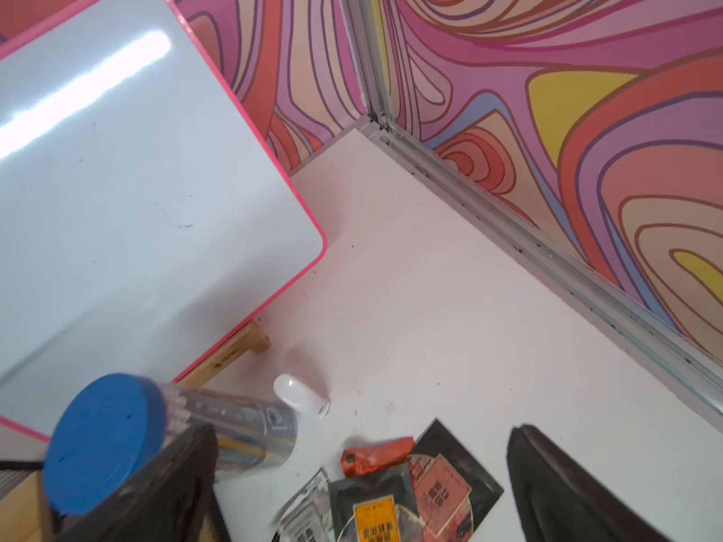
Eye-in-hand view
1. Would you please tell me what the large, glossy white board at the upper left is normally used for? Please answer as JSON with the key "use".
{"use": "writing or drawing on with dry-erase markers"}
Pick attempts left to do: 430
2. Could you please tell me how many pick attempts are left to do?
There are 430 pick attempts left to do.
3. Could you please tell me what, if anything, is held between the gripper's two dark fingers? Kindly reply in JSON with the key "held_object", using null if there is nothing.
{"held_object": null}
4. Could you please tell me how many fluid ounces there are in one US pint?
16 US fluid ounces
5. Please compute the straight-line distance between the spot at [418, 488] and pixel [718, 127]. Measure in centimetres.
35.5
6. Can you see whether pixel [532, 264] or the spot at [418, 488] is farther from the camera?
pixel [532, 264]
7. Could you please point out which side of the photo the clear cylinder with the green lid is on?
The left, but its lid is blue.
